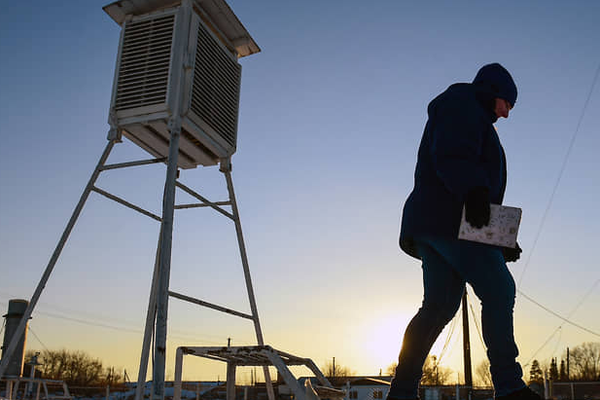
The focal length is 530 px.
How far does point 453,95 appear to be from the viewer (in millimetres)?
3469

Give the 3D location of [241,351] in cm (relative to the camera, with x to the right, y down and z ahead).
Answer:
(-37, 96, 333)

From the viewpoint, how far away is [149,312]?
5.88 metres

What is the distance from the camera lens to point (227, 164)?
5.88m

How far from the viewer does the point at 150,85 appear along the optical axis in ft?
16.9

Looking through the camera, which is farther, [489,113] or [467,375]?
[467,375]

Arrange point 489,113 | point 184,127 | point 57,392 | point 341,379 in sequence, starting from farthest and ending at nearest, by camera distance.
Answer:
point 57,392
point 341,379
point 184,127
point 489,113

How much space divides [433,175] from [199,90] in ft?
9.16

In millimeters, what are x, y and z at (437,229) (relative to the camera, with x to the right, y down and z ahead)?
(852, 180, 3249)

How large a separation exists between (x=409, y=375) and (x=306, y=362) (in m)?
0.99

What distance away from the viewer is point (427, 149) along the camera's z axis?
11.8 feet

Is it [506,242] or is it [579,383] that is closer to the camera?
[506,242]

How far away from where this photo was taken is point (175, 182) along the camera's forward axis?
15.1 feet

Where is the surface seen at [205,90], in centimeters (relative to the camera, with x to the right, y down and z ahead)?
(-96, -111, 543)

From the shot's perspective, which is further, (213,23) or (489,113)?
(213,23)

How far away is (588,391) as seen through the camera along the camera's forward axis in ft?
98.4

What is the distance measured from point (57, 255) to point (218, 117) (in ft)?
7.20

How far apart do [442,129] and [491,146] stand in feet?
1.27

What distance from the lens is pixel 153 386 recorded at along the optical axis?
133 inches

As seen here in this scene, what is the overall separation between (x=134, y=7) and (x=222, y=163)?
183 centimetres

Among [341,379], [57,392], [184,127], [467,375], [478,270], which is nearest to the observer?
[478,270]

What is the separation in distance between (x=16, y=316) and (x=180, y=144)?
14441mm

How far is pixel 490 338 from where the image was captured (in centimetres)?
301
